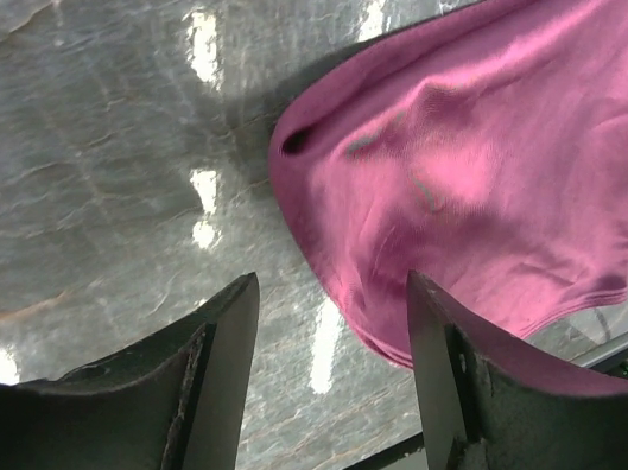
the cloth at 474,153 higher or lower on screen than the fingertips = higher
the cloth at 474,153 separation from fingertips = 11 cm
